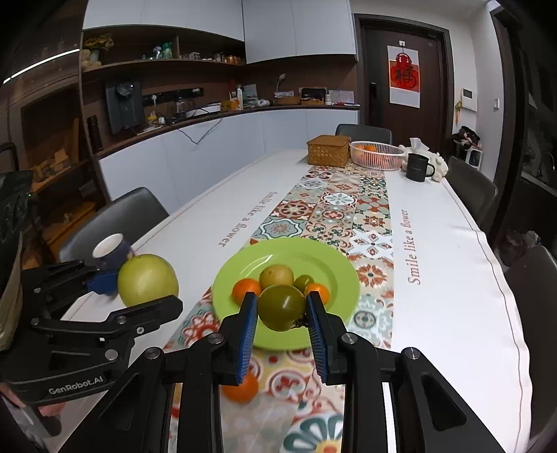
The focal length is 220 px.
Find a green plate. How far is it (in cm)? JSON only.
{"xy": [314, 258], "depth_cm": 36.3}
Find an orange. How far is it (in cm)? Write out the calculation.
Location: (244, 285)
Edges: (232, 296), (259, 283)
Size in the image = sqrt((259 - 232)^2 + (296 - 283)^2) = 30 px
True size ≈ 4.2 cm
Depth = focal length * true size / size in the image = 220 * 4.2 / 30 = 30.8 cm
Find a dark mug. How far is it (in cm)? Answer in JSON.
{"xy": [416, 166], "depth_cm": 65.7}
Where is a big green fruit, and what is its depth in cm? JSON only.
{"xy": [148, 277], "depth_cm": 12.5}
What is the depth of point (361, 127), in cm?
114.5
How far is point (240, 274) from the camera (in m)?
0.344
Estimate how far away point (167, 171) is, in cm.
103.4
